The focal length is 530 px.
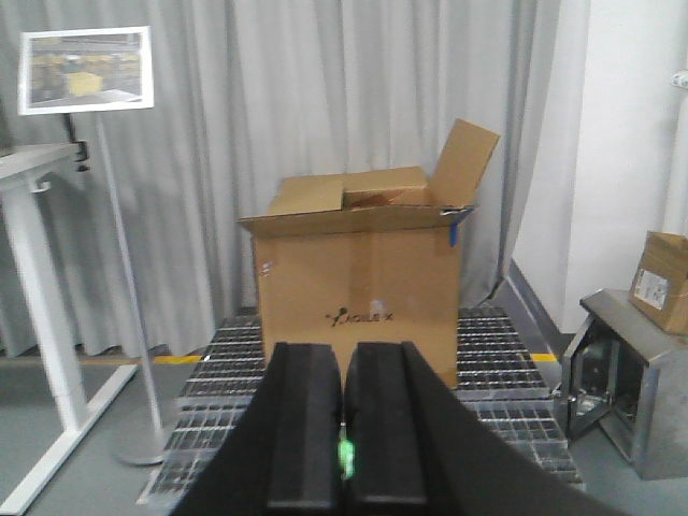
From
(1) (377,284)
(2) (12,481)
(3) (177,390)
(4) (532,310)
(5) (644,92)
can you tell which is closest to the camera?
(1) (377,284)

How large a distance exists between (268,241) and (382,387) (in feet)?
3.85

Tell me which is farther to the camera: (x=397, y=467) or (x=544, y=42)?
(x=544, y=42)

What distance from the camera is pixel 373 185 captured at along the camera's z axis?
1684mm

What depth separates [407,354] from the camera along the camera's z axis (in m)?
0.11

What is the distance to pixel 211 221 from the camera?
188.1 centimetres

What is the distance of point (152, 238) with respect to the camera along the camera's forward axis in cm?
187.6

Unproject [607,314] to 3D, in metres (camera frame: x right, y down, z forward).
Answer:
(0.712, 0.199, 1.444)

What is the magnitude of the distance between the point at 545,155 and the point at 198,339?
55.80 inches

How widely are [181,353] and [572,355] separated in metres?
1.37

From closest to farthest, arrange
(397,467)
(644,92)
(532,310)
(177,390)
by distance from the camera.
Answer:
(397,467) < (644,92) < (177,390) < (532,310)

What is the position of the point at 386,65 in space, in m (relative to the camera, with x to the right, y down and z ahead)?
(0.138, -0.573, 1.736)

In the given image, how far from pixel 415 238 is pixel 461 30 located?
0.78 m

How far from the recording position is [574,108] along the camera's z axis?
1.63m

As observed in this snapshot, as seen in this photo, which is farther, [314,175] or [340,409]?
[314,175]

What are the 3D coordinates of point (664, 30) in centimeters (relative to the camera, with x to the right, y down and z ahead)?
(90.5, -59.4, 150.8)

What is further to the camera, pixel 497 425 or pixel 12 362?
pixel 12 362

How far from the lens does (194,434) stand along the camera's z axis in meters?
1.37

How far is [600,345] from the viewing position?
1.47 m

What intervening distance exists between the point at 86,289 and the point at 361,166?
1106mm

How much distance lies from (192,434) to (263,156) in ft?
2.99

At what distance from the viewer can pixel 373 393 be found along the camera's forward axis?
96 millimetres

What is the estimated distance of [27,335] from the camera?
2062 millimetres
